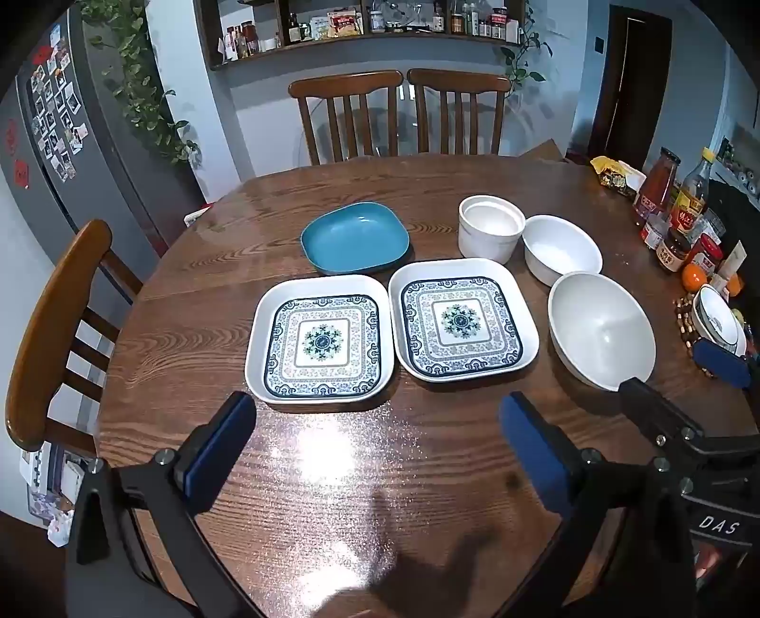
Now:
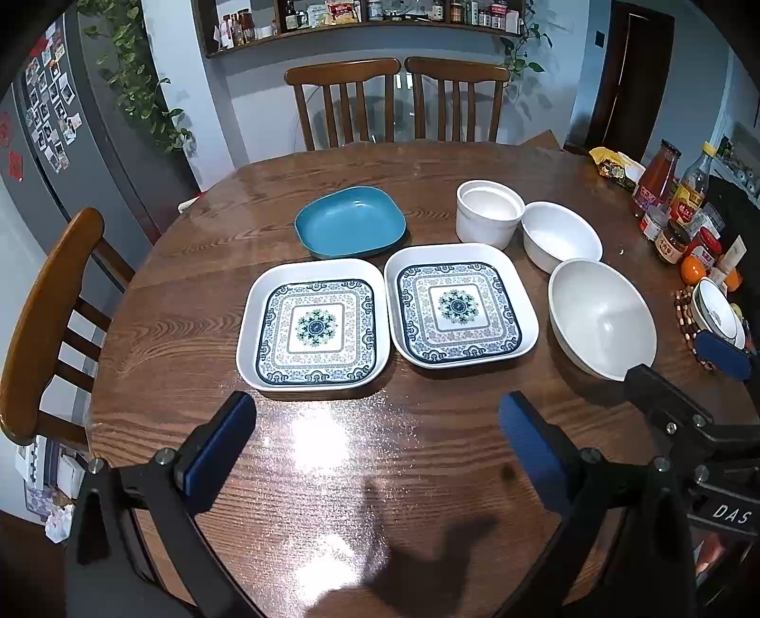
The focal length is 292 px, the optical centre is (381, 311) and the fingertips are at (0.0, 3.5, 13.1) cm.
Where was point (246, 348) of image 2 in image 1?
[254, 361]
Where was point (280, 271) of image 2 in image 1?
[287, 286]
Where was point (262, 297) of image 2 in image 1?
[269, 312]
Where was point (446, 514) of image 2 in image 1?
[448, 521]
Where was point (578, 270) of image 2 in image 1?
[578, 283]
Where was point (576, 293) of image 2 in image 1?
[576, 306]
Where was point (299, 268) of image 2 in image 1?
[305, 284]
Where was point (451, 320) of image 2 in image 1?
[454, 334]
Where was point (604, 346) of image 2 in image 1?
[604, 357]
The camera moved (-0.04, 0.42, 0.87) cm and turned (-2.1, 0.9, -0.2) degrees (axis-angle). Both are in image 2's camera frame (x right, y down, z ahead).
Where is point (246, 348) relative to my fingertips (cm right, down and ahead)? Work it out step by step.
In image 1: (254, 361)
Lens distortion: small
Corrected for the turn = (254, 361) rotated by (2.1, -0.9, 0.2) degrees = (249, 350)
Shift in x = 249 - 246 = 3 px, too small to triangulate
Depth ≈ 26.0 cm
Right of the camera ≈ -13.1 cm
Down from the camera ≈ 3.5 cm
Offset = (right, down, depth) - fingertips = (-13.1, 3.5, 26.0) - (0.0, 3.5, 13.1) = (-13.1, 0.0, 12.9) cm
Is that point where the fingertips would close? no
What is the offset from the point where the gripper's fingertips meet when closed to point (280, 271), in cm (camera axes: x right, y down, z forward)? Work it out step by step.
In image 1: (287, 286)
Lens distortion: small
Corrected for the turn = (287, 286) rotated by (2.1, -0.9, 0.2) degrees = (282, 275)
Shift in y = 275 - 271 = 4 px, too small to triangulate
Depth ≈ 30.6 cm
Right of the camera ≈ -11.1 cm
Down from the camera ≈ -4.4 cm
Offset = (right, down, depth) - fingertips = (-11.1, -4.4, 30.6) - (0.0, 3.5, 13.1) = (-11.1, -7.9, 17.5) cm
Is that point where the fingertips would close? no
